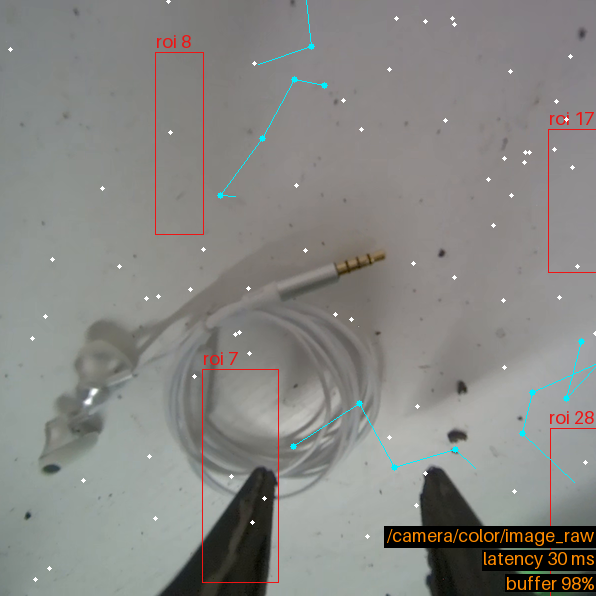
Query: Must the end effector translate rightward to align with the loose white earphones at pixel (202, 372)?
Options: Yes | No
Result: No
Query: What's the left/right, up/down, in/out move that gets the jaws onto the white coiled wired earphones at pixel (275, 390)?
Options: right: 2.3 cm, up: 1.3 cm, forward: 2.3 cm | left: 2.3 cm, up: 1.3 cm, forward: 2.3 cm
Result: left: 2.3 cm, up: 1.3 cm, forward: 2.3 cm
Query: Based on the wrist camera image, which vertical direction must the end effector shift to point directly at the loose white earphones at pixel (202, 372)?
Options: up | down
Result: up
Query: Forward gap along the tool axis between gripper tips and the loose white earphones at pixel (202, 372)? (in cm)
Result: 2.3 cm
